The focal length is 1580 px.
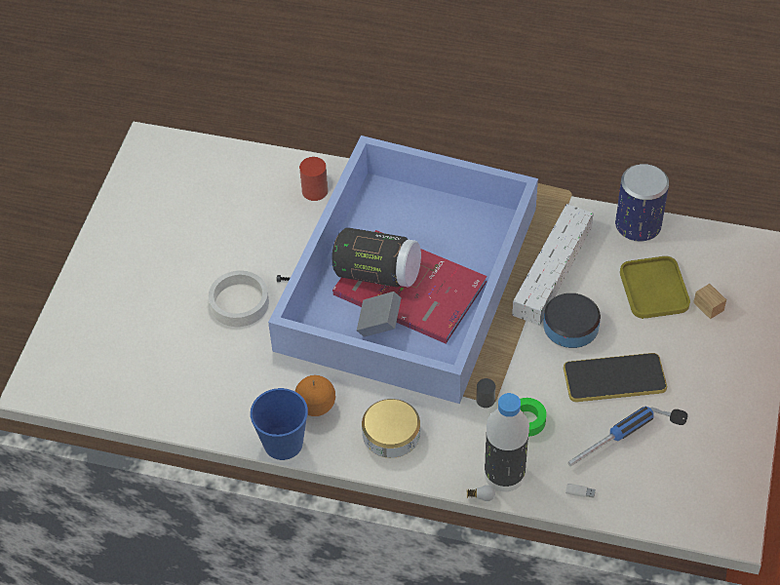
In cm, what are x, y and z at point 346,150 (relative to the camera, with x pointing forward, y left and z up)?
(384.8, 10.6, 34.6)

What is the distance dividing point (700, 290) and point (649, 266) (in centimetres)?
9.9

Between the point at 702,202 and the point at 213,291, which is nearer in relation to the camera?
the point at 213,291

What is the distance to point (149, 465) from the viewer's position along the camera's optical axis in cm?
201.6

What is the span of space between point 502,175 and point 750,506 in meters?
0.655

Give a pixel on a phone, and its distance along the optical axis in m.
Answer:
[614,377], 2.352 m

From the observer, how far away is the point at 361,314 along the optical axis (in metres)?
2.405

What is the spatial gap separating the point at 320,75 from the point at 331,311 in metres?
1.669

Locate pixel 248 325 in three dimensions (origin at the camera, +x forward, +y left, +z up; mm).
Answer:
(2437, 219, -50)

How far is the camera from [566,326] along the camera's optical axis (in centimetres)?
237.9

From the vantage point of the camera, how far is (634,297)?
8.033ft

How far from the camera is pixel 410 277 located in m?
2.429

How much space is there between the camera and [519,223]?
96.52 inches

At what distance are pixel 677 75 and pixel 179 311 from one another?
6.356ft

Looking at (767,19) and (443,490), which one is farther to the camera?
(767,19)

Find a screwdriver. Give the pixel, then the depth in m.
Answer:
(620,431), 2.279 m

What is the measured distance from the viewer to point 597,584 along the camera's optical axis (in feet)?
6.366

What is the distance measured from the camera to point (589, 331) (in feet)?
7.789

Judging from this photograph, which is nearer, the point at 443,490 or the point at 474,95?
the point at 443,490
